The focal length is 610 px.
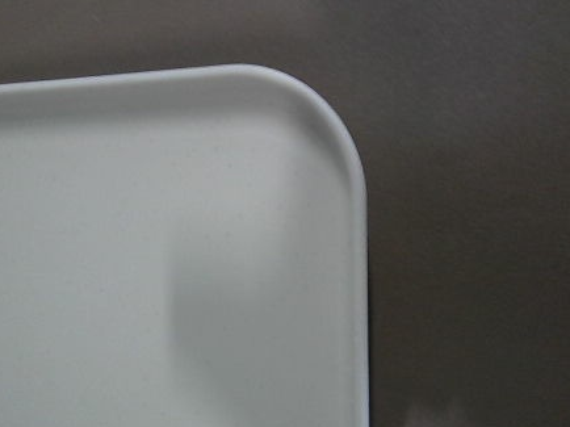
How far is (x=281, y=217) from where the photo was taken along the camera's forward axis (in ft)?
0.59

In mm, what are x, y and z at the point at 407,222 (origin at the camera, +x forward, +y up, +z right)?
(177, -3, 36)

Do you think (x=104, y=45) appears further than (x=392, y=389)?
Yes

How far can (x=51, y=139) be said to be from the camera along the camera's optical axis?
0.20m

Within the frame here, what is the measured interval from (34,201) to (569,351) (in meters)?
0.17

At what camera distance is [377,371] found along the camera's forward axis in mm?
180

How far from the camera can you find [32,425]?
0.20 meters

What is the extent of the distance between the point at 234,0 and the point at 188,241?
0.248ft

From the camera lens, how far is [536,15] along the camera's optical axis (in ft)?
0.55

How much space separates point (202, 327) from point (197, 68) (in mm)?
79

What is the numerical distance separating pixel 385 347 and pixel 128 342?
0.260 ft

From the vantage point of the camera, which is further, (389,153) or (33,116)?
(33,116)

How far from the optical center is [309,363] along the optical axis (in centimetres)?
17.8

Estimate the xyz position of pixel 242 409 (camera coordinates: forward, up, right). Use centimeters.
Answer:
(18.2, -5.8, -1.3)

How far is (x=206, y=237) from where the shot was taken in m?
0.19

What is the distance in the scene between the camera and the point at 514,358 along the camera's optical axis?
17.1 cm

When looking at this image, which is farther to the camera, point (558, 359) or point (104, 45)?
point (104, 45)

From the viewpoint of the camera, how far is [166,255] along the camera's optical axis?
18.9 centimetres

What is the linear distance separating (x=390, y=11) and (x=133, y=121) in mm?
86

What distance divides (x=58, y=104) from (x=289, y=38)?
0.255 ft

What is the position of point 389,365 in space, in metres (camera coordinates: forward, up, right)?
(0.180, -0.045, 0.031)
